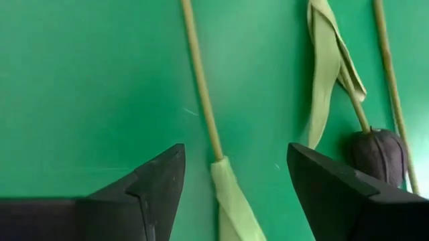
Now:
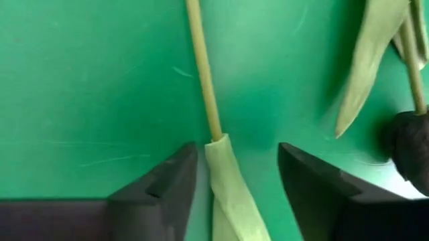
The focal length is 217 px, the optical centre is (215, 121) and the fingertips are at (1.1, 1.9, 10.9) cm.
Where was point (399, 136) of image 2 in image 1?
[354, 150]
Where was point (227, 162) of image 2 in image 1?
[229, 178]
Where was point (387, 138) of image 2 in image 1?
[348, 152]
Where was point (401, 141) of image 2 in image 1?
[357, 153]
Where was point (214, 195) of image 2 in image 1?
[220, 204]
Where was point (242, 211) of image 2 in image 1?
[243, 217]
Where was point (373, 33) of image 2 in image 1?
[322, 77]
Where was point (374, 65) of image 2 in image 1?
[327, 98]
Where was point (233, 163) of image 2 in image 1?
[233, 179]
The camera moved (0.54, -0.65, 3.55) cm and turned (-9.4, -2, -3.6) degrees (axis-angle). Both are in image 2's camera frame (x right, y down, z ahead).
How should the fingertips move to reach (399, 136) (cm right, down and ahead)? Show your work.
Match in image 1: (354, 150)
Lens distortion: small
With the camera's turn undone = (354, 150) rotated by (9.4, 2, 3.6) degrees = (362, 123)
Parallax in x = 362 - 399 = -37 px
Pixels from centre = 362 - 215 = 147 px
Depth = (focal length * move right - pixels from centre * move ahead) / parallax = (217 * 0.54 - 147 * 3.55) / (-37) = (117.18 - 521.85) / (-37) = -404.67 / (-37) = 10.9 cm
Right of the camera: about 9.4 cm
Down from the camera: about 0.8 cm
From the fingertips = (right, down, depth) - fingertips = (9.4, 0.8, 10.9) - (1.1, 1.9, 10.9) = (8.3, -1.1, 0.0) cm
Between the fingers? no
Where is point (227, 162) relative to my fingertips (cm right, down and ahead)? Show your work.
Match in image 1: (229, 178)
Lens distortion: small
With the camera's turn undone = (229, 178) rotated by (9.4, 2, 3.6) degrees = (234, 142)
Parallax in y = 142 - 162 = -20 px
Pixels from centre = 142 - 121 = 21 px
Depth = (focal length * move down - pixels from centre * move ahead) / parallax = (217 * (-0.65) - 21 * 3.55) / (-20) = (-141.05 - 74.55) / (-20) = -215.6 / (-20) = 10.8 cm
Right of the camera = (x - centre x) * depth / focal length = (227 - 215) * 10.8 / 217 = 0.6 cm
Down from the camera = (y - centre y) * depth / focal length = (162 - 121) * 10.8 / 217 = 2.0 cm
From the fingertips = (right, down, depth) - fingertips = (0.6, 2.0, 10.8) - (1.1, 1.9, 10.9) = (-0.5, 0.1, -0.1) cm
Between the fingers? yes
